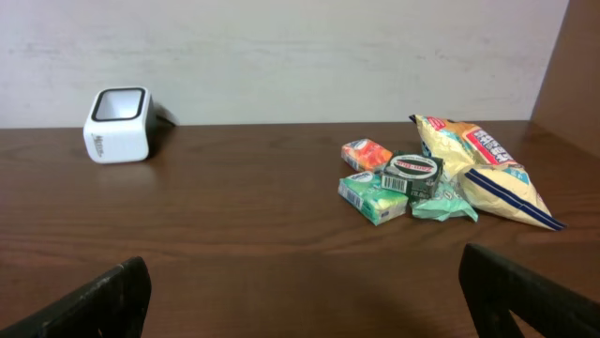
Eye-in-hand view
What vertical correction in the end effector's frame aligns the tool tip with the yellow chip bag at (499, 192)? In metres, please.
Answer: 0.096 metres down
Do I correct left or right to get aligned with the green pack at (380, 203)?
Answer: right
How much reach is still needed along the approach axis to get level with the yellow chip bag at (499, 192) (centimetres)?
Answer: approx. 23.1 centimetres
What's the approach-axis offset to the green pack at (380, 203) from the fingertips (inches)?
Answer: approx. 9.3 inches
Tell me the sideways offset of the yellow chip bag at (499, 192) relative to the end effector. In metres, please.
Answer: 0.228 metres right
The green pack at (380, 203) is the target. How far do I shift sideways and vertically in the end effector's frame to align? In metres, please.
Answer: 0.096 metres right, 0.115 metres down
